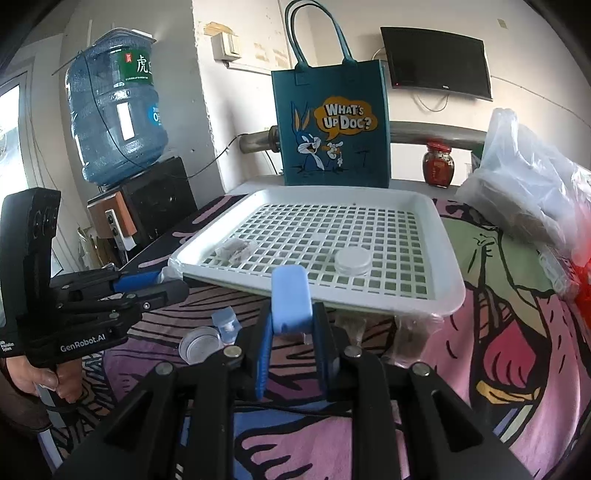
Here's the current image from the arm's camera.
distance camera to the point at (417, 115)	116.5cm
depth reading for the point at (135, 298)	12.5cm
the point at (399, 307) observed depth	14.6cm
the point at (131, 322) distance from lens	11.1cm
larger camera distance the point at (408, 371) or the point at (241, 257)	the point at (241, 257)
